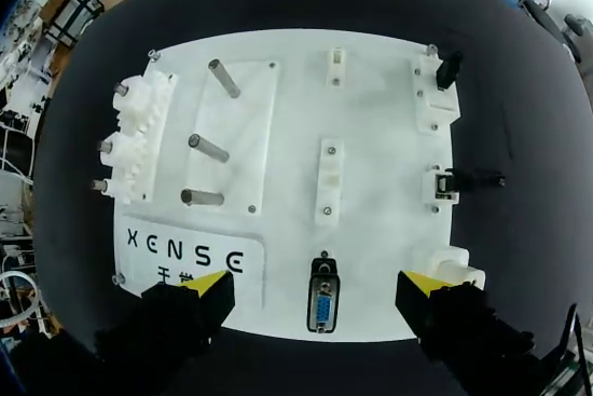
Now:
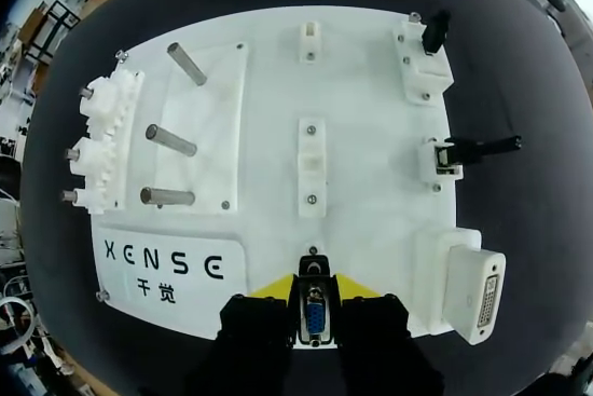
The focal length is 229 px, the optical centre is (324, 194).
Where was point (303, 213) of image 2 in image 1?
[319, 221]
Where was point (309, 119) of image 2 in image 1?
[331, 140]
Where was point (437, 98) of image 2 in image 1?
[444, 129]
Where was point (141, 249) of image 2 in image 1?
[166, 240]
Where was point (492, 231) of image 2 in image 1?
[480, 251]
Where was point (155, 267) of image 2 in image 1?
[178, 257]
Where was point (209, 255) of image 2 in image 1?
[232, 250]
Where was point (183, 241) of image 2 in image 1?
[208, 236]
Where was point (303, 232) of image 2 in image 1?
[317, 238]
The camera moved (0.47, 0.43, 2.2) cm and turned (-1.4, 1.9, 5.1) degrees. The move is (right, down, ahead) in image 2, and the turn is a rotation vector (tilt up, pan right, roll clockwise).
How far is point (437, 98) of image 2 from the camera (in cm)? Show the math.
Match in image 1: (444, 129)
Lens distortion: too large to triangulate
Depth ≈ 13.4 cm
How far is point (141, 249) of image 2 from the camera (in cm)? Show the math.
Match in image 1: (166, 240)
Lens distortion: too large to triangulate
Depth ≈ 12.2 cm
